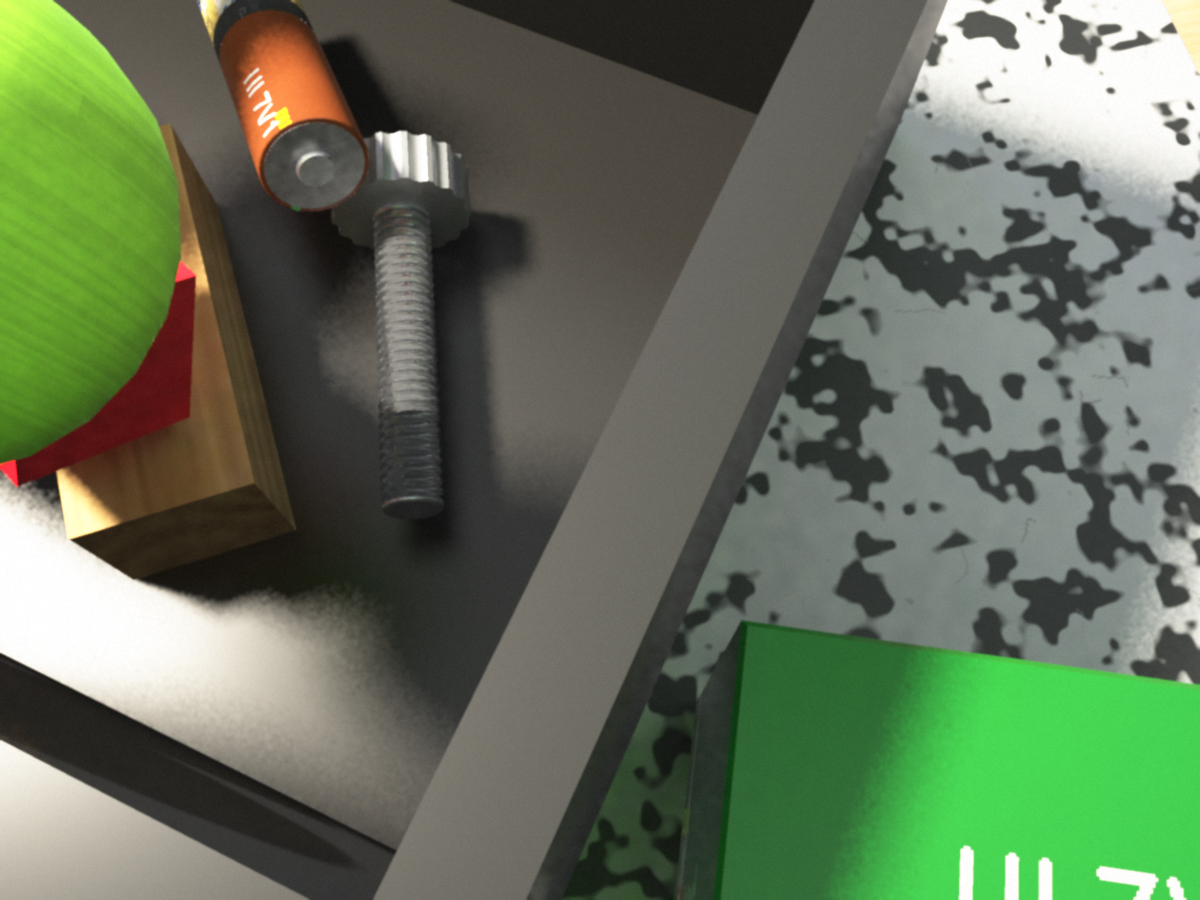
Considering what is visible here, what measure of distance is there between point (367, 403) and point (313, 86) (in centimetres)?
6.4

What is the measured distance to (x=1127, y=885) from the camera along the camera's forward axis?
0.134m

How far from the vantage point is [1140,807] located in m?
0.137

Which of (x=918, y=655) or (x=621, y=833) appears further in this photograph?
(x=621, y=833)

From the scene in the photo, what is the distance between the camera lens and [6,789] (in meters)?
0.096

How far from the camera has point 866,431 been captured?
23.6 cm

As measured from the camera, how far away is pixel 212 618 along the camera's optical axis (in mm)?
219

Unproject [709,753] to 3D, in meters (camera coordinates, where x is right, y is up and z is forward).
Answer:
(0.016, -0.046, 0.169)

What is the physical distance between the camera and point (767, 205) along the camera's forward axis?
0.116 metres

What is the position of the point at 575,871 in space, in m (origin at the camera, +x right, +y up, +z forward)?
(-0.004, -0.077, 0.206)

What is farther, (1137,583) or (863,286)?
(863,286)

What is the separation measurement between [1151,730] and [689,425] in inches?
3.09

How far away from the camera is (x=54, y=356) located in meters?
0.118

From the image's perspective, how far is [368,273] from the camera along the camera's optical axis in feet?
0.808

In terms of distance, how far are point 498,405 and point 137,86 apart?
0.392 ft

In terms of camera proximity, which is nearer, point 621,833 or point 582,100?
point 621,833

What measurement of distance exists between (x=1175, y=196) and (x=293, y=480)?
0.206 metres
